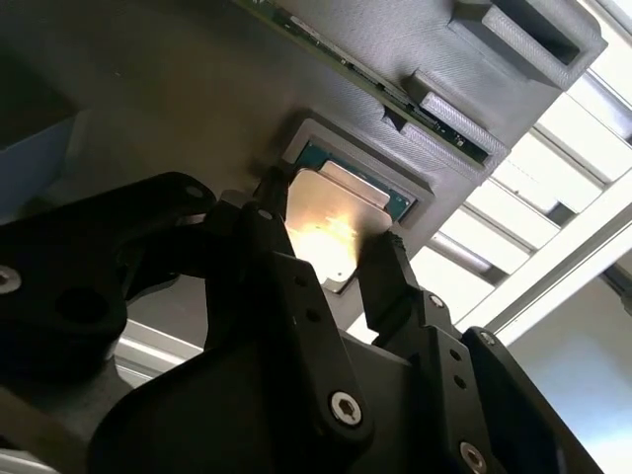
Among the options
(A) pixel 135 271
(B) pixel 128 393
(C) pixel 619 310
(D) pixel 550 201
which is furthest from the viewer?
(C) pixel 619 310

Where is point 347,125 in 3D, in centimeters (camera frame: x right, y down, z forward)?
(1.2, -4.1, 14.3)

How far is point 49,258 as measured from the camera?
0.067 meters

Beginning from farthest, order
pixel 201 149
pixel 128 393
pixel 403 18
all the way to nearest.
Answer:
1. pixel 201 149
2. pixel 403 18
3. pixel 128 393

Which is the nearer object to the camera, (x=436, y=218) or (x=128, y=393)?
(x=128, y=393)

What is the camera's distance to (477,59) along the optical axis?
13.1 centimetres

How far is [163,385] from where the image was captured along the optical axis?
0.062 m

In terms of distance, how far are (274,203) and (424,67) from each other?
2.73 inches

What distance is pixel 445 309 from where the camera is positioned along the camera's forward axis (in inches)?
4.68

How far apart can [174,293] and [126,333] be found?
0.155ft

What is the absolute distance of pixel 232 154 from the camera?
14.8 cm

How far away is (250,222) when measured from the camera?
0.110 m

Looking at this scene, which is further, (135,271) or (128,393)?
(135,271)

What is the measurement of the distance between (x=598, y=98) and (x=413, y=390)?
0.136 metres

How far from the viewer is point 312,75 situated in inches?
5.26

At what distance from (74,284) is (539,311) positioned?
0.210 meters

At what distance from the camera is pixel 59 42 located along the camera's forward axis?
127 mm

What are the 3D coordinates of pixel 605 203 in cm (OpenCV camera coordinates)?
(12.8, -1.4, 17.0)

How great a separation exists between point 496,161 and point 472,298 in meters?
0.092

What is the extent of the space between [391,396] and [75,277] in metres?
0.063

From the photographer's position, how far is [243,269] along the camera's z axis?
99mm

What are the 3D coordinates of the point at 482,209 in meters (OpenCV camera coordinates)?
(0.073, -0.012, 0.170)

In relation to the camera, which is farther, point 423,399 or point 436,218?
point 436,218
